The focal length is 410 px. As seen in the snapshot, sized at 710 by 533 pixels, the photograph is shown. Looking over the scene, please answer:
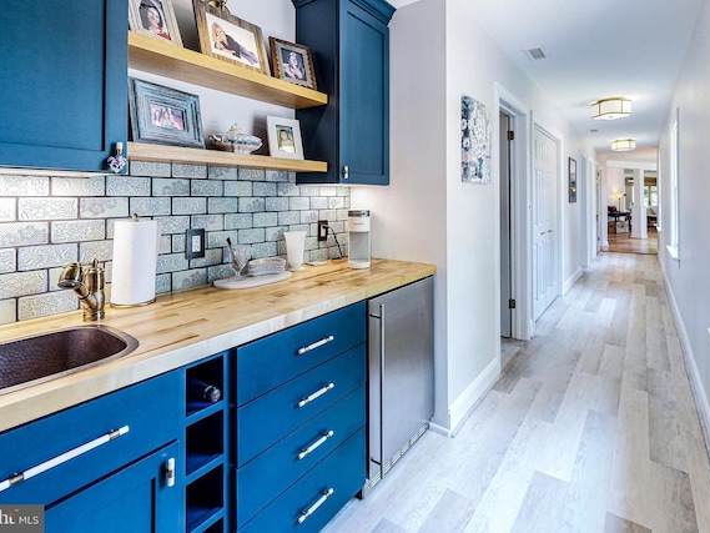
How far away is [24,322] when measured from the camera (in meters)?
1.29

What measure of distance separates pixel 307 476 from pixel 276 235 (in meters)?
1.17

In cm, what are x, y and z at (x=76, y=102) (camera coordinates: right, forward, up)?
(-77, 114, 45)

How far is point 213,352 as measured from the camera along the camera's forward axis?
1.14 m

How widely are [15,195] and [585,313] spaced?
518cm

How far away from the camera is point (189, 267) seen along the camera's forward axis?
178 centimetres

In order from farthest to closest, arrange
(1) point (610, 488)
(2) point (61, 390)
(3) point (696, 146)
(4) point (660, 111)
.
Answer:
(4) point (660, 111) → (3) point (696, 146) → (1) point (610, 488) → (2) point (61, 390)

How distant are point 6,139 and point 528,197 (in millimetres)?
3711

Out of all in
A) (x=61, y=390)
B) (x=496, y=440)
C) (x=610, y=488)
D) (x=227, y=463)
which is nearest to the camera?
(x=61, y=390)

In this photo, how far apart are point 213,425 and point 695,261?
3.48m

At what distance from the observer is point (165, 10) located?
152 centimetres

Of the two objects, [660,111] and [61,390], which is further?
[660,111]

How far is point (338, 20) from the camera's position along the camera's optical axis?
205cm

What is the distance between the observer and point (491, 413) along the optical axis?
2.57 metres

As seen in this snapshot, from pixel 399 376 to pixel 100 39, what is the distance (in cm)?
171

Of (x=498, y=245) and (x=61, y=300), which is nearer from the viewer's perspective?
(x=61, y=300)

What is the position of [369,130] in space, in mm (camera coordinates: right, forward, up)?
(84, 2292, 755)

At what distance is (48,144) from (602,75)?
450 centimetres

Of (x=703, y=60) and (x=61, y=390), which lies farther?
(x=703, y=60)

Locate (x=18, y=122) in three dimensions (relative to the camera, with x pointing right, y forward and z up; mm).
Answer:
(-840, 1034, 358)

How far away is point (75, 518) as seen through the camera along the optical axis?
865 mm

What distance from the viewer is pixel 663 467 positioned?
200 cm

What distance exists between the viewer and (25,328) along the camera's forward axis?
1.23 metres
